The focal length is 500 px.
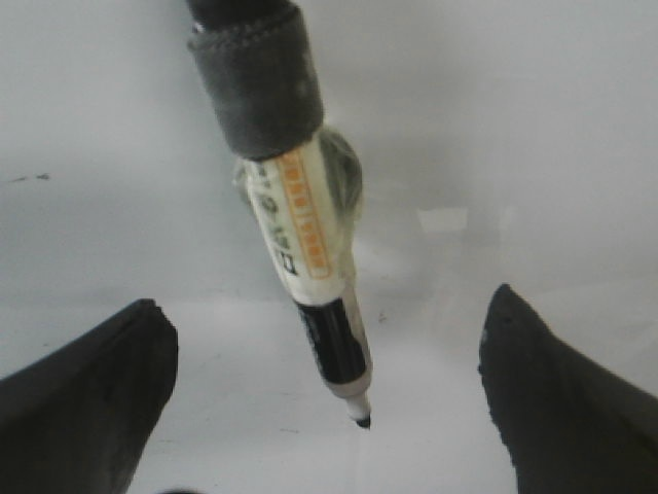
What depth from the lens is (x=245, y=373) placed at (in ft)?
0.59

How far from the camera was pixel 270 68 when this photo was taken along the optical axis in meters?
0.08

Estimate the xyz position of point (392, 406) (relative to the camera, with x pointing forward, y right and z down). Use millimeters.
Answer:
(200, 25, 72)

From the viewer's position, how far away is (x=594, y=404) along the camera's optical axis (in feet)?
0.24

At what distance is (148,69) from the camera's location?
10.9 centimetres

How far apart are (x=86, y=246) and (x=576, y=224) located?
5.40 inches

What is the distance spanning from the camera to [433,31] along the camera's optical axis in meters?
0.11

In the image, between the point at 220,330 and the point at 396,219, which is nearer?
the point at 396,219

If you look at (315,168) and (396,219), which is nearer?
(315,168)

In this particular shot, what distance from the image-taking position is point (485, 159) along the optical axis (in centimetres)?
13.0

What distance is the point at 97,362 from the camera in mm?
84

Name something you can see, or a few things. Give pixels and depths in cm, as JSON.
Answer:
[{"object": "marker", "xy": [308, 237], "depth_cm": 10.4}]

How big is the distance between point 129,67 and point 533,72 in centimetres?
9.0

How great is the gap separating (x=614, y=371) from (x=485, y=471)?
0.09 metres

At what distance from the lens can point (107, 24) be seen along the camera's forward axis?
0.10 m

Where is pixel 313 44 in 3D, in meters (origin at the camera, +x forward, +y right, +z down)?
(0.108, -0.004, -0.038)

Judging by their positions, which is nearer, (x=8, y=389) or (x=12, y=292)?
(x=8, y=389)

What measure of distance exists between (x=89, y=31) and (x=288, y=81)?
0.155 feet
